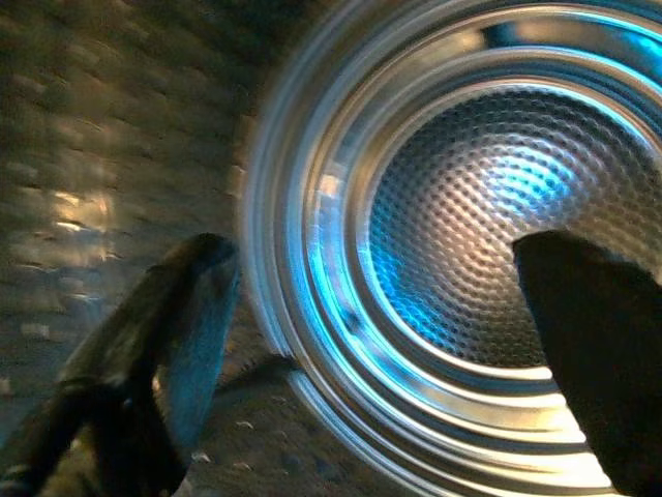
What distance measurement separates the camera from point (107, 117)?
0.38m

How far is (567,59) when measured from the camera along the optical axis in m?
0.38

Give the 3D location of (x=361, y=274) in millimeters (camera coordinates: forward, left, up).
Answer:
(524, -38, -39)

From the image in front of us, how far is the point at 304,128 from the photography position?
48.9 centimetres

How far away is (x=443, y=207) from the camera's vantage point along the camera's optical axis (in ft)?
1.58

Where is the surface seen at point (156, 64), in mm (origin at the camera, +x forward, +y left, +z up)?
(380, 159, 164)

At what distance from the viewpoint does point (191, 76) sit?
408 millimetres

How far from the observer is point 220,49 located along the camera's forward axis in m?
0.41

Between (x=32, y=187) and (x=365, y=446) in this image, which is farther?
(x=365, y=446)

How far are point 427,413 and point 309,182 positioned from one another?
310mm

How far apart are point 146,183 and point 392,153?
27.2 centimetres

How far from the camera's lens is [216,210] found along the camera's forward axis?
484 mm

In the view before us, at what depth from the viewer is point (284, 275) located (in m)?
0.53

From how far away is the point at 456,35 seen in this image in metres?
0.42

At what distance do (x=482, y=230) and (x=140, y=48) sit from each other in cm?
38.5

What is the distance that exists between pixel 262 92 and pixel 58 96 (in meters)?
0.20

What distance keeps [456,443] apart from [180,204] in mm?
407

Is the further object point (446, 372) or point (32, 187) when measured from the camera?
point (446, 372)

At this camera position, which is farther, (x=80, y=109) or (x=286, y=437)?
(x=286, y=437)

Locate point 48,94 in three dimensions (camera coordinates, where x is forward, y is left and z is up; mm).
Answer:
(346, 235, 124)

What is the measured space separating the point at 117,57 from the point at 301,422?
429 mm
